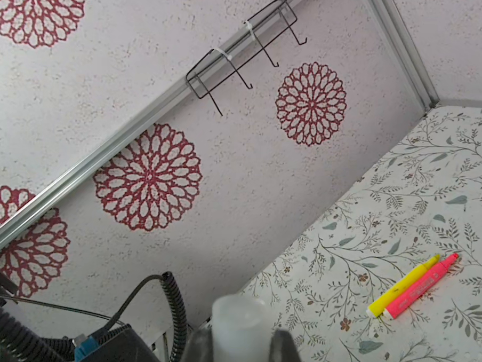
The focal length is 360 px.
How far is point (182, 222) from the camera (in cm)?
74.2
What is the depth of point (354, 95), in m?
0.809
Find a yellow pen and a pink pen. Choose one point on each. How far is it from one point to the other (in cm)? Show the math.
Yellow pen: at (375, 310), depth ≈ 48.1 cm
Pink pen: at (439, 270), depth ≈ 46.9 cm
Gap across the image ≈ 9.6 cm
Depth gap = 48.1 - 46.9 = 1.2 cm
Total distance = √(gap across the image² + depth gap²) = √(9.6² + 1.2²) = 9.7 cm
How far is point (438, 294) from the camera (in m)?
0.456
